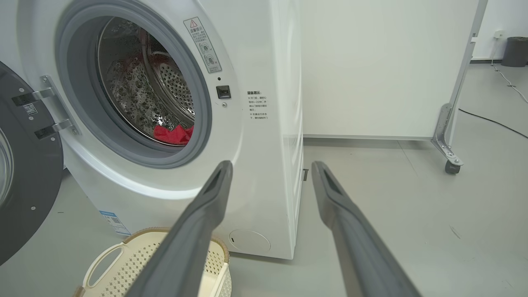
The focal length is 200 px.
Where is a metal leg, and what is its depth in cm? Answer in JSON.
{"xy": [453, 164], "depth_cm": 70.8}
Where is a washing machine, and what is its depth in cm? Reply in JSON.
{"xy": [162, 78], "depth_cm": 72.3}
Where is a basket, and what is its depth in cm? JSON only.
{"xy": [138, 246], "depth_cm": 48.7}
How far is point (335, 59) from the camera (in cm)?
73.7
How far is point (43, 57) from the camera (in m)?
0.36
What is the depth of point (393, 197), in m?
0.69
